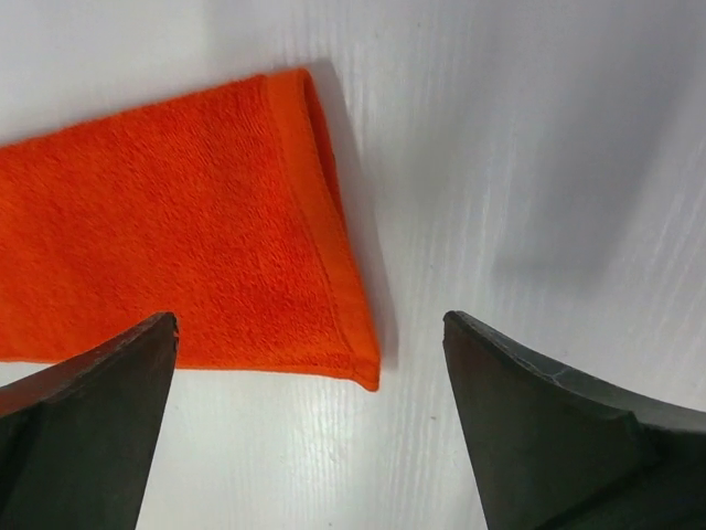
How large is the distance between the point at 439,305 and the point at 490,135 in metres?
0.065

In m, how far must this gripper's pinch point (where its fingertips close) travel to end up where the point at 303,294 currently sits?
0.049

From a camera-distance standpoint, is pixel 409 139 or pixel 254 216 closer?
pixel 409 139

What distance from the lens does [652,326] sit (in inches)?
6.43

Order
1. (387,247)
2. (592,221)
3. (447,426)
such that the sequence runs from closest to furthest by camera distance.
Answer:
(592,221) < (387,247) < (447,426)

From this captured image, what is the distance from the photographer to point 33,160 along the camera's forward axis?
0.691 ft

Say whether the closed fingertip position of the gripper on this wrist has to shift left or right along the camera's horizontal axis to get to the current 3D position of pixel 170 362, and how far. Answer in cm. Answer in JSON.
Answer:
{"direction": "left", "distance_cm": 4.1}

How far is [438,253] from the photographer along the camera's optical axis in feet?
0.575

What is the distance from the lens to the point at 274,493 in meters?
0.273

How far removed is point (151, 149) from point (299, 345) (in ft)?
0.338

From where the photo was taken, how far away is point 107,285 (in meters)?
0.232

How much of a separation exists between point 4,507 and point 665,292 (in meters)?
0.177

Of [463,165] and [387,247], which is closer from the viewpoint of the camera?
[463,165]

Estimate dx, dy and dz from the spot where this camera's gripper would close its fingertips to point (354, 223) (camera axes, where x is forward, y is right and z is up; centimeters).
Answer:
(3.2, 1.5, 3.3)

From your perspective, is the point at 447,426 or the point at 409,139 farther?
the point at 447,426

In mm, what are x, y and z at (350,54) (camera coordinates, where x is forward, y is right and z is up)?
(155, -1, 68)

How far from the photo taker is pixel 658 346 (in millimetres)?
165

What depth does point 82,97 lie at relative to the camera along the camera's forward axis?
0.638 feet

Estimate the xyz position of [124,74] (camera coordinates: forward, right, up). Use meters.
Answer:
(0.183, -0.092, 0.076)

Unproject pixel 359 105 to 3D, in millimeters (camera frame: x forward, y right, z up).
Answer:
(161, 2, 54)

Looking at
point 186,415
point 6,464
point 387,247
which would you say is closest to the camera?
point 6,464

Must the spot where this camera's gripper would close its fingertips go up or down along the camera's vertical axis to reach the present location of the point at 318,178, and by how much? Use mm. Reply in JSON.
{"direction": "up", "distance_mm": 48}

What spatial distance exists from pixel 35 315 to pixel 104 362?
20.9 cm

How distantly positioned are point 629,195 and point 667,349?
0.055 metres

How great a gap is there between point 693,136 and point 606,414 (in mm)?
101

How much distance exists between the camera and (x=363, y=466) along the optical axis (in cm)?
23.7

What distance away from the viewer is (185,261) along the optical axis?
0.683ft
